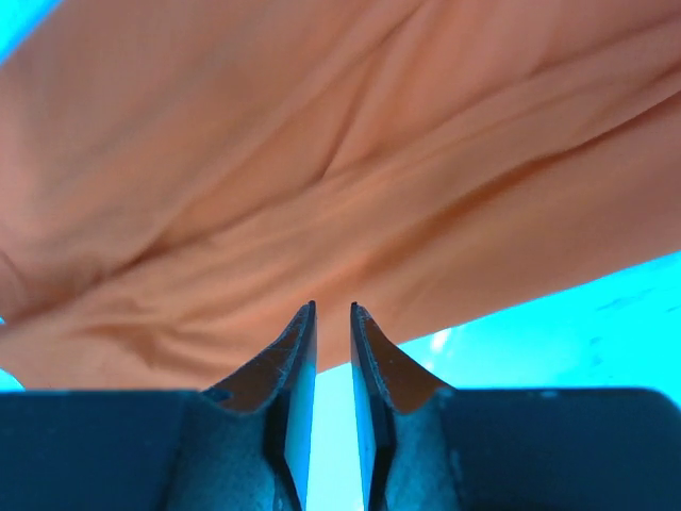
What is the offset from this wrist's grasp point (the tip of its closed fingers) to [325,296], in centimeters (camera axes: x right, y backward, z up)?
(-0.5, -5.3, 0.1)

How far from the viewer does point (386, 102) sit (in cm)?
17.0

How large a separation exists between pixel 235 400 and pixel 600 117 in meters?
0.166

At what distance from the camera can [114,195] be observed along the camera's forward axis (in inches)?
8.45

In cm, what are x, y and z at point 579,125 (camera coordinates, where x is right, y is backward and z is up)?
(9.3, -16.0, 5.1)

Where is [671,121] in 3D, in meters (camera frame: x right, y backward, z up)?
(0.124, -0.153, 0.050)

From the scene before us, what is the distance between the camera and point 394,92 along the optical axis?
6.61 inches

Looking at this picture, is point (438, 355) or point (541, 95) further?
point (438, 355)

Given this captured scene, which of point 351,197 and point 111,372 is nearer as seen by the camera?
point 351,197

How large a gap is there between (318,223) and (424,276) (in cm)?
5.3

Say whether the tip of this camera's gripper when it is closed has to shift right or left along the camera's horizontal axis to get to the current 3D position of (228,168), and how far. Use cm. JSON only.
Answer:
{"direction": "left", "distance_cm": 5.0}

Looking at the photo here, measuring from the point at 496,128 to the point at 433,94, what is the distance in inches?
1.13

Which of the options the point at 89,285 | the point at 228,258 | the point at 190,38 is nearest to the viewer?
the point at 190,38

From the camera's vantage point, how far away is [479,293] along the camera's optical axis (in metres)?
0.183

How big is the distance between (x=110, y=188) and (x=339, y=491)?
0.696 feet

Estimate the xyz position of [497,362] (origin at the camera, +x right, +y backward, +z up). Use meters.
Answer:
(0.075, -0.196, -0.050)

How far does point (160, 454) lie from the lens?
0.118 feet

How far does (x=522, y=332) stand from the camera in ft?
0.619

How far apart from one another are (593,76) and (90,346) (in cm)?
29.1

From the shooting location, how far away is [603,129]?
6.23 inches

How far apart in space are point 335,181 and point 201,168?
6.8 centimetres

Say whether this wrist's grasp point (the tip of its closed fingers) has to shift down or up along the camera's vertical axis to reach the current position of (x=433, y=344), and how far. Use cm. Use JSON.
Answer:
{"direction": "down", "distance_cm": 2.1}

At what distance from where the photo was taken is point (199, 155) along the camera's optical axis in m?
0.198

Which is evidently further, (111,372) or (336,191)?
(111,372)

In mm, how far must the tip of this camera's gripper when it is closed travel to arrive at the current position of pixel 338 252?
47

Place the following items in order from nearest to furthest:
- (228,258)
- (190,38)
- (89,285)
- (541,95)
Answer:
(541,95), (190,38), (228,258), (89,285)

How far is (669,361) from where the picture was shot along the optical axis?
0.177 metres
